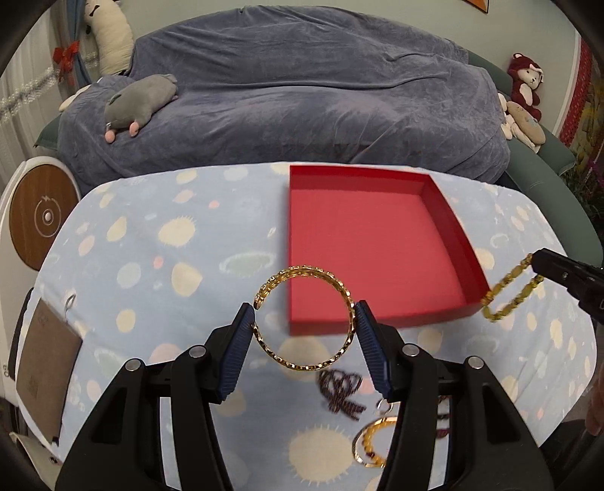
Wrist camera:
Which has the larger depth value, the surface at x=410, y=210 or the surface at x=293, y=340?
Answer: the surface at x=410, y=210
how far behind the surface at x=135, y=380, depth-wise, is the surface at x=286, y=82 in millimeters?
Answer: 873 millimeters
What's the camera's distance to the surface at x=482, y=202 in millimeters?
Answer: 396 millimeters
What depth does the camera see the surface at x=353, y=93 at in millimeters?
Answer: 897 millimeters
Let me check the distance from the surface at x=286, y=82 to the surface at x=135, y=380. [millimeters]
Answer: 1202 millimeters
Quick one: depth of the surface at x=394, y=96 in millimeters?
Answer: 925 millimeters
distance from the surface at x=293, y=340 to the surface at x=353, y=93 in millimeters?
Answer: 1076 millimeters
